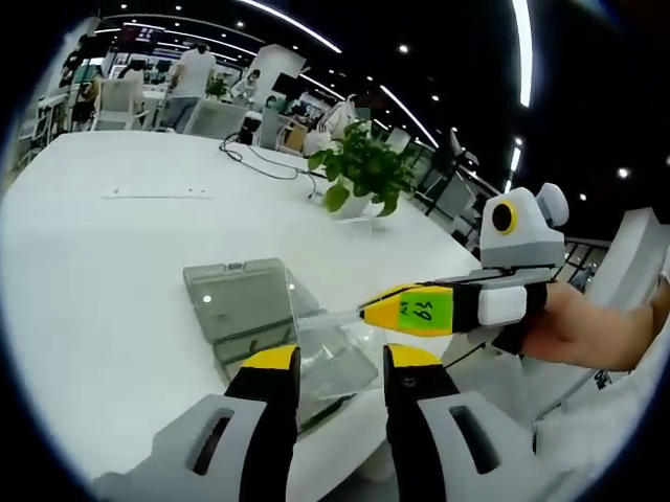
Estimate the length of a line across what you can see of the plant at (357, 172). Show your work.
Actual size ~ 27.5 cm
Endpoints: (337, 147), (391, 214)
Apparent size = sqrt((391 - 337)**2 + (214 - 147)**2) = 86 px
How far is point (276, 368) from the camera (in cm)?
8.3
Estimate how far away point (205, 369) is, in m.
0.179
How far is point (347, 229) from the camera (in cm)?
67.0
